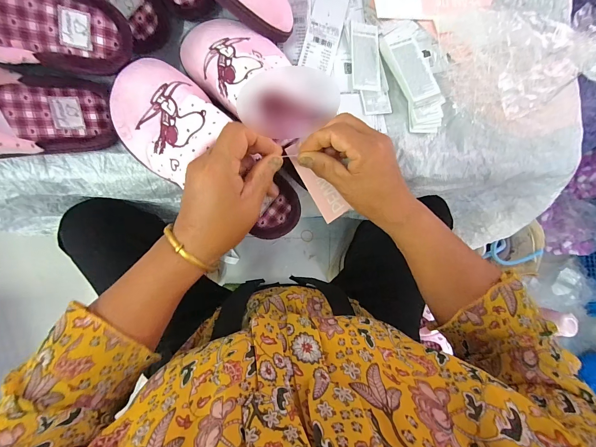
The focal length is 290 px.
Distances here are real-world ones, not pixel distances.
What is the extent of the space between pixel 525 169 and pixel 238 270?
0.708m

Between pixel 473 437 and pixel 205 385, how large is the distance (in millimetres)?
181

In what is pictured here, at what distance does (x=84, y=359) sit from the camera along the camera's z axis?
9.10 inches

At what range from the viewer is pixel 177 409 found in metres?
0.194

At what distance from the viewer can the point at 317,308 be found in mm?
339

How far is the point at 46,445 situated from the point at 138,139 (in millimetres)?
261

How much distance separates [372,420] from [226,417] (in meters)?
0.093

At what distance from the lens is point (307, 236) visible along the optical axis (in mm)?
896

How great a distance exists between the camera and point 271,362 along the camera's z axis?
231 mm

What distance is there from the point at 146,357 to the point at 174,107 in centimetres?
23.9

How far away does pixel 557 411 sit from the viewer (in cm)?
21.4

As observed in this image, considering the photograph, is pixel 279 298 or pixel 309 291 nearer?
pixel 279 298

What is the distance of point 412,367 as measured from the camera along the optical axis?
0.234 metres

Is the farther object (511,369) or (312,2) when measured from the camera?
(312,2)

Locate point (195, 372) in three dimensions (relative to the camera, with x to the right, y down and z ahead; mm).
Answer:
(-80, 116, 225)

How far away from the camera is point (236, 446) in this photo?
0.162 metres

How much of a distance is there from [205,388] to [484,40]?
50.4 cm

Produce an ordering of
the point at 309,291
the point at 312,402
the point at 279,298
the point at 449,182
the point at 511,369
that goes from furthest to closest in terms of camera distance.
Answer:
the point at 449,182
the point at 309,291
the point at 279,298
the point at 511,369
the point at 312,402

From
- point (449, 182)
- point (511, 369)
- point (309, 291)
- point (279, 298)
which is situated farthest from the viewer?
point (449, 182)

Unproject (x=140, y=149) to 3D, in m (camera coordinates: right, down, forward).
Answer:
(-0.167, -0.078, 0.305)

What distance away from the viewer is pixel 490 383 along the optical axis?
20.4 centimetres

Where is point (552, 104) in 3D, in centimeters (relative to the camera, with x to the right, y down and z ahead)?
(35.0, -16.3, 39.7)

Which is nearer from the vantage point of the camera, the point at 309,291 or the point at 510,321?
the point at 510,321
